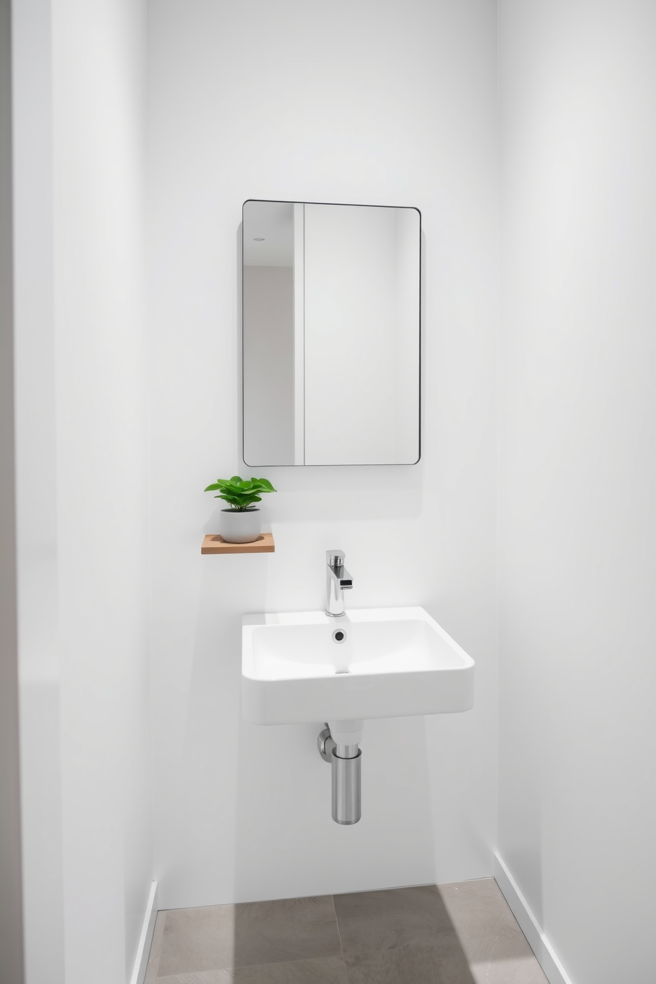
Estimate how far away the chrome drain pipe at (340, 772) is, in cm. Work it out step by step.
Endpoints: (341, 723), (340, 824)
True size ≈ 25.7 cm
Size in the image = √((341 − 340)² + (824 − 723)²) = 101 px
Focal length ≈ 630 px
Depth = focal length × true size ÷ size in the image = 630 × 25.7 ÷ 101 = 160.3 cm
